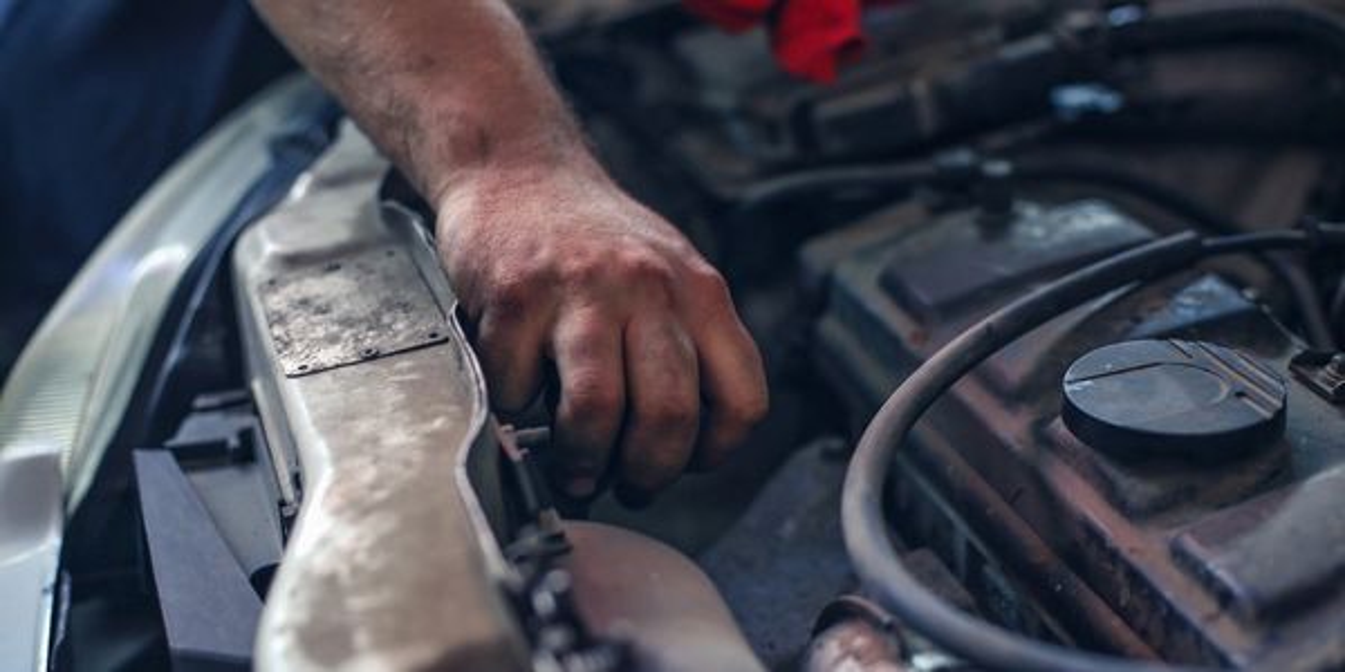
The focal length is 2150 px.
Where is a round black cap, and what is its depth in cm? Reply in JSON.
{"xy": [1173, 399], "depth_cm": 69.0}
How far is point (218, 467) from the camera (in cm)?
79.8
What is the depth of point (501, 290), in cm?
73.0
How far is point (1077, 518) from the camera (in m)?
0.690
